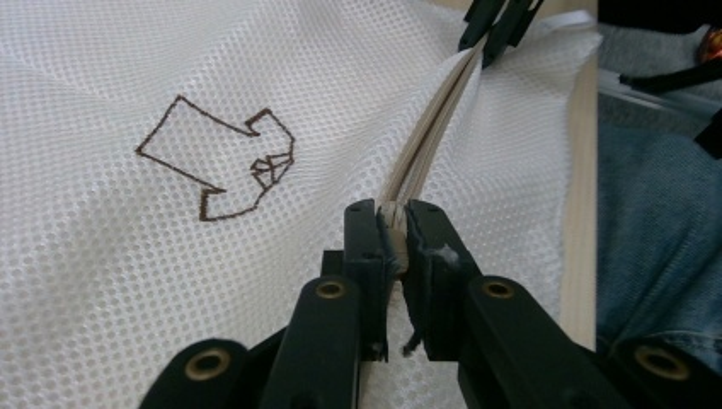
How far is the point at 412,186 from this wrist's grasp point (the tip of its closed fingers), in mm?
39

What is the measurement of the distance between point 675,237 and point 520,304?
0.756ft

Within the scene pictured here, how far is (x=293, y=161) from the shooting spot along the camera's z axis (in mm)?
175

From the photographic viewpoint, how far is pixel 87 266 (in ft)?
0.463

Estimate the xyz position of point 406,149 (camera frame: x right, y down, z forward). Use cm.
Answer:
(1.9, -2.4, 15.7)

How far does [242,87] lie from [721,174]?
0.292m

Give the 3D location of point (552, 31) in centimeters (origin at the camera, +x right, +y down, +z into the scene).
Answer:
(11.0, -9.9, 21.0)

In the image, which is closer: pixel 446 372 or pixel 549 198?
pixel 446 372

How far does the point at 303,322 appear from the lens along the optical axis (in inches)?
2.44

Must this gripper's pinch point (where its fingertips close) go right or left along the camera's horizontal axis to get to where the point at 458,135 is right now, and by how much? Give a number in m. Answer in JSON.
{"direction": "right", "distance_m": 0.036}

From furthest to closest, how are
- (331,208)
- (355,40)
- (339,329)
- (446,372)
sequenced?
1. (355,40)
2. (331,208)
3. (446,372)
4. (339,329)

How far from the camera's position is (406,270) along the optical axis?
9.1 cm

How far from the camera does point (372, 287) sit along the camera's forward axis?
7.8cm

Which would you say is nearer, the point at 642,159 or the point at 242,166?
the point at 242,166

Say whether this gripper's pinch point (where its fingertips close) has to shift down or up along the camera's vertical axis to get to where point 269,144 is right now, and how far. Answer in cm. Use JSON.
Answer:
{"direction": "up", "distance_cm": 3.7}

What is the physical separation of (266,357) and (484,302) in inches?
1.58

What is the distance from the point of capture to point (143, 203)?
0.504 ft

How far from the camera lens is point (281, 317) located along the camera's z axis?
0.404ft

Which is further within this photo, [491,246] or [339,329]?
[491,246]

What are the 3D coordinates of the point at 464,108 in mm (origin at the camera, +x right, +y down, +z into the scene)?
(50, -47, 178)

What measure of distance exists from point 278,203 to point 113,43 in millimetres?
131

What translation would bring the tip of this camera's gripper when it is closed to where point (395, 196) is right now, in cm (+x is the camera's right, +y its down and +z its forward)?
(0.4, -1.1, 2.9)

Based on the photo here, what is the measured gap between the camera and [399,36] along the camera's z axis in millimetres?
219

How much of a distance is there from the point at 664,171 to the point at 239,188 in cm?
25.2

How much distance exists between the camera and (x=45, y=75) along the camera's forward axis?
181 millimetres

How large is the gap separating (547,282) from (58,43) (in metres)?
0.267

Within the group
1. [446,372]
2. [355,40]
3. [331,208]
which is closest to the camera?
[446,372]
